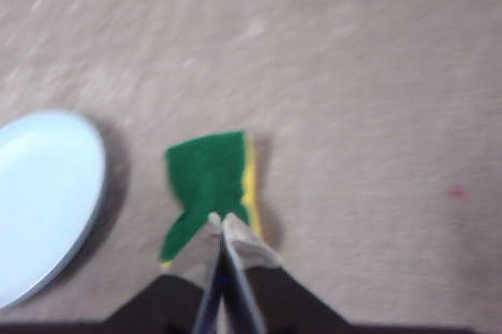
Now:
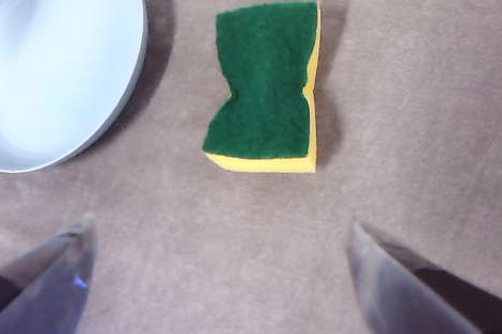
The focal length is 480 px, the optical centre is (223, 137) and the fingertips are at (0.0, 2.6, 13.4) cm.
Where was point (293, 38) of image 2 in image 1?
[230, 158]
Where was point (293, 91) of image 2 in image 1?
[234, 201]
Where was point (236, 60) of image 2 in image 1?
[184, 182]
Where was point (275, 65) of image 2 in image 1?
[216, 182]
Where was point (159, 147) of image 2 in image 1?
[119, 273]
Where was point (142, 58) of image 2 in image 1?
[102, 196]
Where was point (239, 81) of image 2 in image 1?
[188, 200]
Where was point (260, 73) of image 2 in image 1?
[205, 189]
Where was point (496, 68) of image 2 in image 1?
[392, 165]
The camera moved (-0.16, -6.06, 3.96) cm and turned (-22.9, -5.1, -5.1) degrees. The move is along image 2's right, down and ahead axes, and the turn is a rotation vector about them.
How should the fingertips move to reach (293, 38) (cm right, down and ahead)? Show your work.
In image 1: (230, 158)
Lens distortion: small
With the camera's turn undone = (230, 158) rotated by (22.9, 5.1, 5.1) degrees = (282, -39)
Parallax in y = -39 - 38 = -77 px
Pixels from centre = -39 - 137 = -176 px
Depth = (focal length × move down - pixels from centre × move ahead) / parallax = (480 × (-6.06) - (-176) × 3.96) / (-77) = (-2908.8 - (-696.96)) / (-77) = -2211.84 / (-77) = 28.7 cm
Right of the camera = (x - centre x) × depth / focal length = (293 - 223) × 28.7 / 480 = 4.2 cm
Down from the camera = (y - centre y) × depth / focal length = (38 - 137) × 28.7 / 480 = -5.9 cm
From the fingertips = (right, down, depth) - fingertips = (4.2, -5.9, 28.7) - (0.0, 2.6, 13.4) = (4.2, -8.5, 15.3) cm
Would closing now pinch that exact spot? no
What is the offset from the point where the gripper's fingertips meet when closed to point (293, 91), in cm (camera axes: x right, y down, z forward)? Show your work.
In image 1: (234, 201)
Lens distortion: small
With the camera's turn undone = (234, 201) rotated by (22.9, 5.1, 5.1) degrees = (281, 8)
Parallax in y = 8 - 91 = -83 px
Pixels from centre = 8 - 137 = -129 px
Depth = (focal length × move down - pixels from centre × move ahead) / parallax = (480 × (-6.06) - (-129) × 3.96) / (-83) = (-2908.8 - (-510.84)) / (-83) = -2397.96 / (-83) = 28.9 cm
Right of the camera = (x - centre x) × depth / focal length = (293 - 223) × 28.9 / 480 = 4.2 cm
Down from the camera = (y - centre y) × depth / focal length = (91 - 137) × 28.9 / 480 = -2.8 cm
From the fingertips = (right, down, depth) - fingertips = (4.2, -2.8, 28.9) - (0.0, 2.6, 13.4) = (4.2, -5.4, 15.5) cm
Would closing now pinch that exact spot? no
